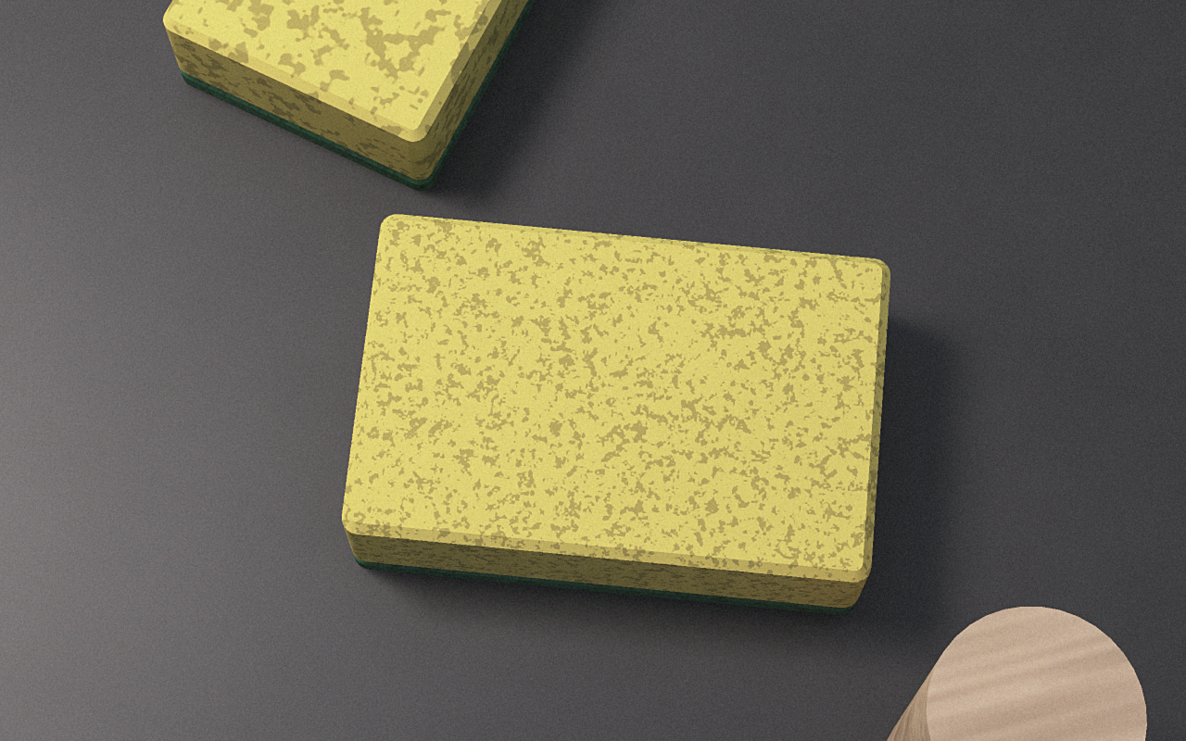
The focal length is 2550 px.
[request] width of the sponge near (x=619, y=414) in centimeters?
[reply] 7.8 cm.
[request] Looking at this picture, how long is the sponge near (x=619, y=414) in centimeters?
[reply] 11.1 cm.
